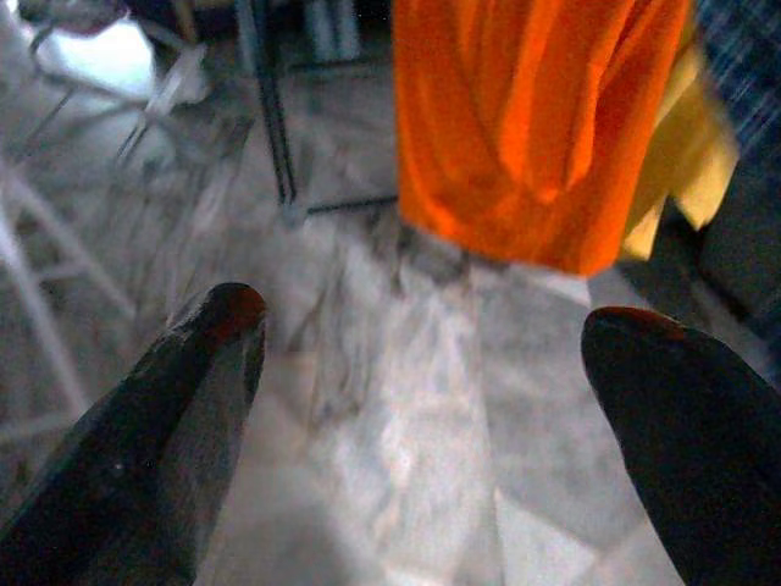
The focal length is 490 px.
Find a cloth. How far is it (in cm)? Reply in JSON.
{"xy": [527, 98], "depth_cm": 56.0}
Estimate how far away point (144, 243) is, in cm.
104.4
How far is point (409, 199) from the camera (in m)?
0.779
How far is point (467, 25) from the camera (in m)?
0.554
